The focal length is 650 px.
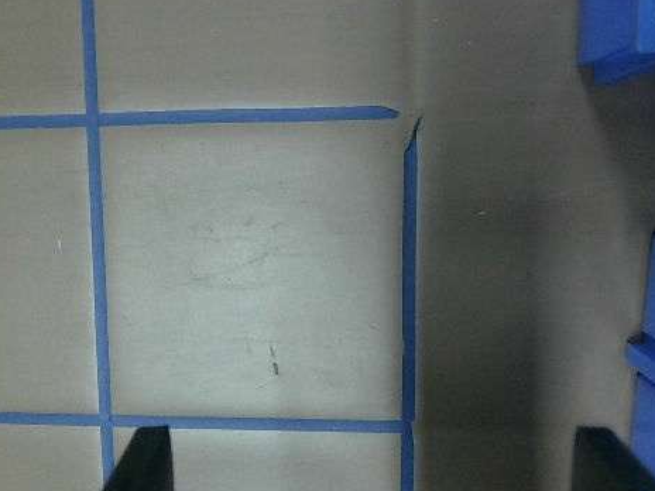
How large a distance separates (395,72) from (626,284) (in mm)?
226

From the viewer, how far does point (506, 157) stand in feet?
1.557

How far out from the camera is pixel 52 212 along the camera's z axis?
19.90 inches

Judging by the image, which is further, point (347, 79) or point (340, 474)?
point (340, 474)

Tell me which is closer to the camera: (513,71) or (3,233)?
(513,71)

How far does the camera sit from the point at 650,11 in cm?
32.6

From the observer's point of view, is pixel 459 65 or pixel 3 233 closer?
pixel 459 65

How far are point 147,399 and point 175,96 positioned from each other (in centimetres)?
24.0

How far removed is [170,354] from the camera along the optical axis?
51.4 centimetres

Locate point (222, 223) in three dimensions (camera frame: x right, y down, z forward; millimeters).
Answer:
(-80, -17, 497)

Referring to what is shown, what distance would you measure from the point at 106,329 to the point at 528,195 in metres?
0.339

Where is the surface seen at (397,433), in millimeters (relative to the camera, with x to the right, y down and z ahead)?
(54, 145, 508)

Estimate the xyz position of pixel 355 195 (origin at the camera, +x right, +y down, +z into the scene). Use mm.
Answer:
(20, -37, 486)

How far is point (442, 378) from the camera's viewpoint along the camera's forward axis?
50.0 centimetres

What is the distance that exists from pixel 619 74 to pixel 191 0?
30.1cm

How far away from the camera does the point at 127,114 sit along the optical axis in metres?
0.491

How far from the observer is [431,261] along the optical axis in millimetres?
488

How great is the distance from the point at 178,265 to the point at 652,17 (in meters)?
0.353

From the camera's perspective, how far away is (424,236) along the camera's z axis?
486 millimetres

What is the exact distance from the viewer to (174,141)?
49.1 cm

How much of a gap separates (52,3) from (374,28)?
244 millimetres
